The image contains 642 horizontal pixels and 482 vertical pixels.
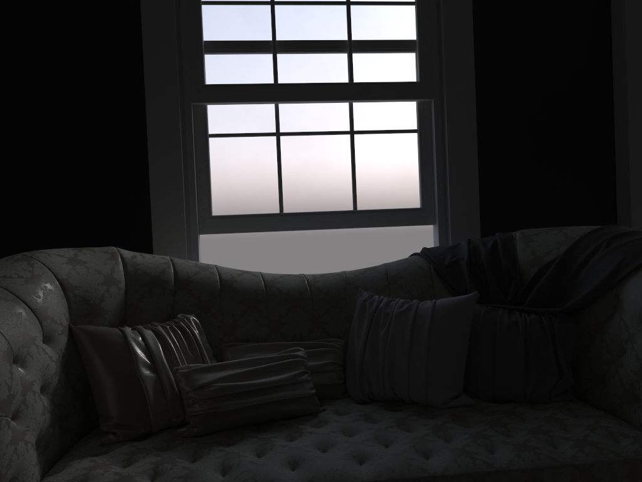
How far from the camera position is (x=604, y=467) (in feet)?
5.53

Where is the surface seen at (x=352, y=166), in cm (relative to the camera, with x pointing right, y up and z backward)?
(18, 50, -321)

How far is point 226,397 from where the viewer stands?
6.56 feet

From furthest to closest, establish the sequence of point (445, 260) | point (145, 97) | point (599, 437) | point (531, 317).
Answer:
point (145, 97)
point (445, 260)
point (531, 317)
point (599, 437)

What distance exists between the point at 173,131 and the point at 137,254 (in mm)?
813

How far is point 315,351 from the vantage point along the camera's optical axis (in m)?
2.38

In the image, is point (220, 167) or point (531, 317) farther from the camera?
point (220, 167)

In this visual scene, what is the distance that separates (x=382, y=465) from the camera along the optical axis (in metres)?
1.68

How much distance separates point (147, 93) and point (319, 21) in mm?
1036

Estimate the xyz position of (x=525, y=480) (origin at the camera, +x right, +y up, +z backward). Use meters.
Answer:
(0.61, -0.68, -1.66)

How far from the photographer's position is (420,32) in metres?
3.17

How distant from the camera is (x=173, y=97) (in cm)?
300

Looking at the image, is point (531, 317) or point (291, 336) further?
point (291, 336)

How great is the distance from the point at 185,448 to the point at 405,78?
2.32 metres

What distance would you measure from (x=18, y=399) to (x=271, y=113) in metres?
2.03

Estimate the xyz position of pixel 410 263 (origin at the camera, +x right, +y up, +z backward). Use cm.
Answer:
(44, -6, -271)

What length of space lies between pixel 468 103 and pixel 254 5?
1.32 meters

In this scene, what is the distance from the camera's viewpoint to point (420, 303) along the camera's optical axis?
2.37m

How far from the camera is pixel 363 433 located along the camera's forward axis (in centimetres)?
192

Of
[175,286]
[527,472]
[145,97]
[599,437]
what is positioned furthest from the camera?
[145,97]

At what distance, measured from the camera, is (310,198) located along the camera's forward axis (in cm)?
320

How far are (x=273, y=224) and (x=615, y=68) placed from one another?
7.51ft
